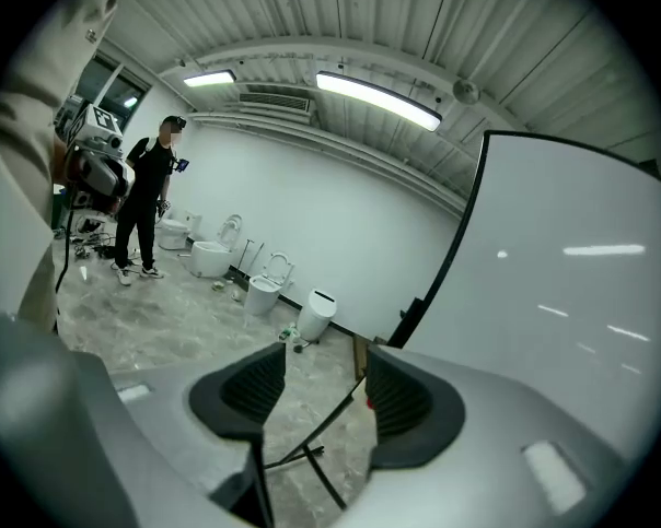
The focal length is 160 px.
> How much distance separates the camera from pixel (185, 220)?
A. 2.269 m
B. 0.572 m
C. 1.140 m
A
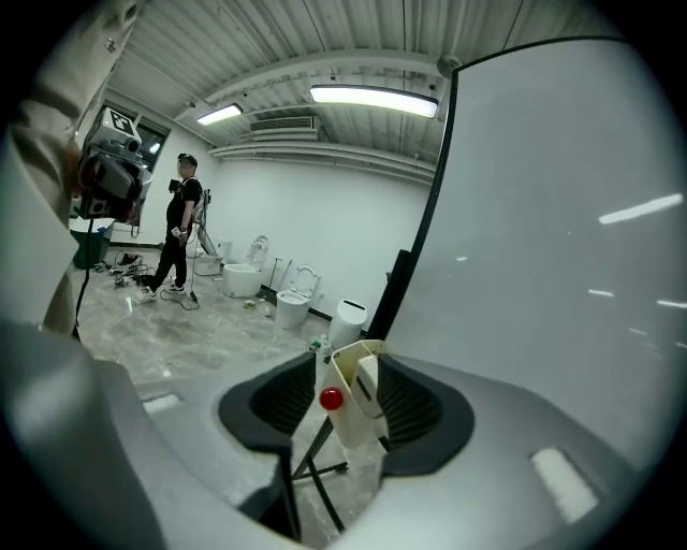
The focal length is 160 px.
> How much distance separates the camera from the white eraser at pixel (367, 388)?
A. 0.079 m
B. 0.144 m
B
